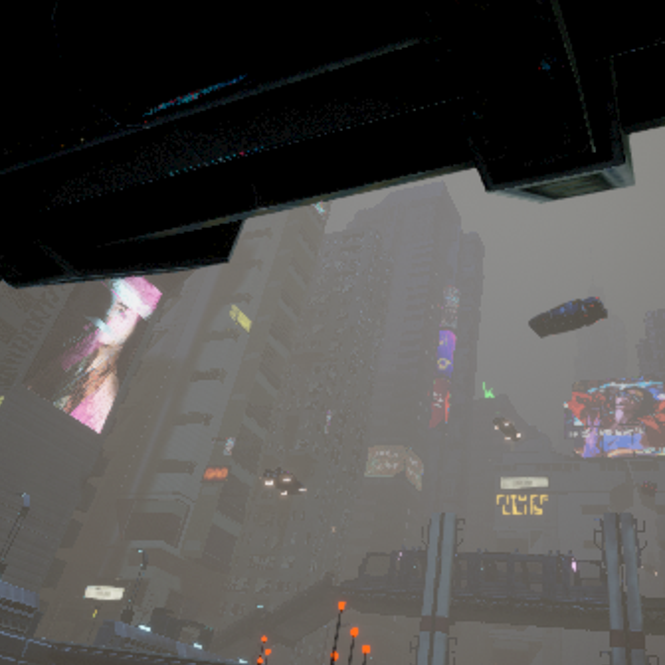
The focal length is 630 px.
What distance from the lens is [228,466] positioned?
249 ft

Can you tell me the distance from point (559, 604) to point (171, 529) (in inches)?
1664

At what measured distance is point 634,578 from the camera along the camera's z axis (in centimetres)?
4518

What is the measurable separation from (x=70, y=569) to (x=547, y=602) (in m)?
52.2

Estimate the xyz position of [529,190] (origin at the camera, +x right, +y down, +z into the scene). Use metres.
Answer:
(0.41, -0.30, 1.27)

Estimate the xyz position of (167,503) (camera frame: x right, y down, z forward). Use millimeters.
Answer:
(-18037, 18644, 73901)

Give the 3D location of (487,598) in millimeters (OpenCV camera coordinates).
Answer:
(12344, 20586, 50474)

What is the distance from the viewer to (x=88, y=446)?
52.9 metres

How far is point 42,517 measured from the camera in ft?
161

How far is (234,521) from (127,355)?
27431 millimetres

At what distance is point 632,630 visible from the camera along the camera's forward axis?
43.6 m

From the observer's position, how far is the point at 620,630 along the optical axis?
43.9 meters

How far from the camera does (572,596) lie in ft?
156

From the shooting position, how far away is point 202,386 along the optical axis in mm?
81112

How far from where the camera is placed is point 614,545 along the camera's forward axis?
46915 mm

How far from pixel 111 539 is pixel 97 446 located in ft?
81.8
